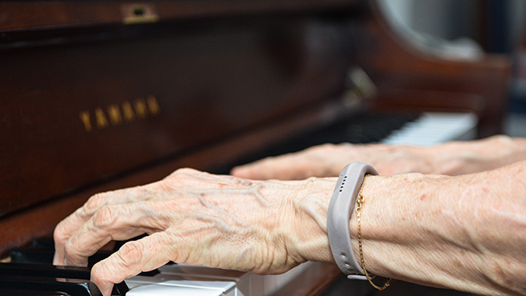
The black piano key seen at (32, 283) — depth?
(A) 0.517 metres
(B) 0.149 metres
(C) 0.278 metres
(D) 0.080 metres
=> (A) 0.517 metres
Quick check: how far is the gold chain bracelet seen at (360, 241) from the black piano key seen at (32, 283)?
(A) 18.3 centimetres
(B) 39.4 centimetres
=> (A) 18.3 centimetres
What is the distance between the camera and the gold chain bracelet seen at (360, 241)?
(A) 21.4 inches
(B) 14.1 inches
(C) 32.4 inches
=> (A) 21.4 inches
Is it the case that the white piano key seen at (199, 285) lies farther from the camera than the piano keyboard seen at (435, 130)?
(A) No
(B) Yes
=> (A) No
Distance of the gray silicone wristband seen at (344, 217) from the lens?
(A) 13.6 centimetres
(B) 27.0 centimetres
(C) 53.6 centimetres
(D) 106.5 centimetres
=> (C) 53.6 centimetres
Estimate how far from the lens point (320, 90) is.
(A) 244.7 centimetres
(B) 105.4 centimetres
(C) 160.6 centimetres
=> (B) 105.4 centimetres
